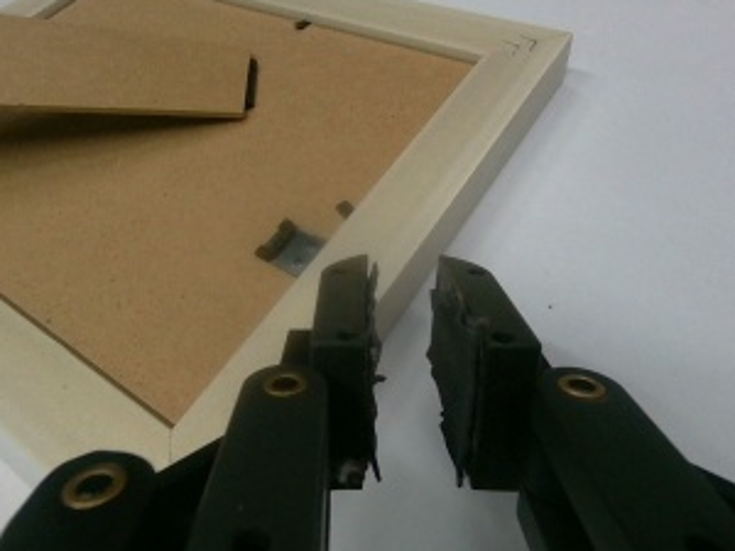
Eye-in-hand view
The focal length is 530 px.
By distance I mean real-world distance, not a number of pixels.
- distance between the spot at x=344, y=111 and the spot at x=398, y=451: 115 mm
- the spot at x=603, y=393 depth: 70 mm
- further back: the spot at x=351, y=133 or the spot at x=398, y=451: the spot at x=351, y=133
- camera range to the spot at x=79, y=219: 167 mm
- the spot at x=52, y=94 / the spot at x=79, y=219 distance: 42 mm
- range the spot at x=351, y=133 to the spot at x=153, y=160: 69 mm
